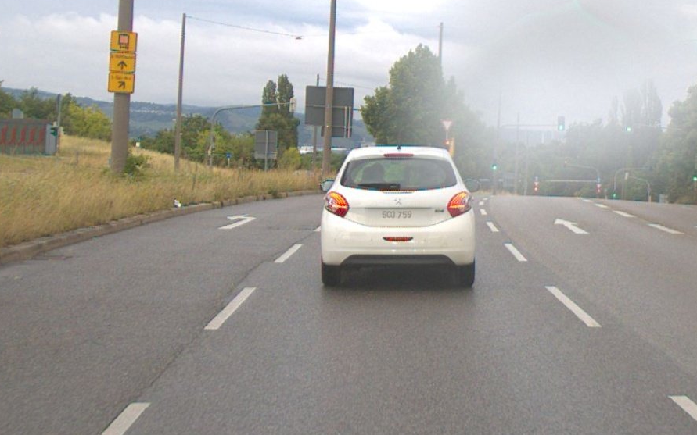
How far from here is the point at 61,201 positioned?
808 inches

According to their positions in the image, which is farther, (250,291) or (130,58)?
(130,58)

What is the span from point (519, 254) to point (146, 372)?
9913 millimetres

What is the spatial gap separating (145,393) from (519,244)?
40.9ft

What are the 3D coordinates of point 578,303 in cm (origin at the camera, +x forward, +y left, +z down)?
(1218, -223, 80)

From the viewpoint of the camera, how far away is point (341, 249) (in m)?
12.7

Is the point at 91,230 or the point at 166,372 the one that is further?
the point at 91,230

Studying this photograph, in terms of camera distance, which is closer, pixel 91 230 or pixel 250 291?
pixel 250 291

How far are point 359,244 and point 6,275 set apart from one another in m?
4.46

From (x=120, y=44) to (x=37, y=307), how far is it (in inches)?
722

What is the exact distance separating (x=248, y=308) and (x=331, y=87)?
48779 millimetres

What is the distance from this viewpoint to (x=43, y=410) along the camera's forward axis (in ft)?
24.3

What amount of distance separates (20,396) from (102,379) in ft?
2.12

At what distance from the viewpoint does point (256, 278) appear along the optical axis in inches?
572

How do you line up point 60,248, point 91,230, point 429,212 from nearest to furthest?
point 429,212 < point 60,248 < point 91,230

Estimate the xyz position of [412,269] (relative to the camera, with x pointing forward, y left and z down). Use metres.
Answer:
(12.67, -0.64, 0.49)

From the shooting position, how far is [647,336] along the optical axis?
1041 centimetres

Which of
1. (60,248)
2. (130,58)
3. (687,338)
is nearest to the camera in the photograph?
(687,338)

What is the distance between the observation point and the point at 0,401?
7.67m

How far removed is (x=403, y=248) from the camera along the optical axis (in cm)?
1263

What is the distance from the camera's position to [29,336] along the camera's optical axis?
10195 mm

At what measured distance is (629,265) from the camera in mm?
16426

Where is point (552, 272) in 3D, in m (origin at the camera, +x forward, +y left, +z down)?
(15.30, -2.49, 0.64)
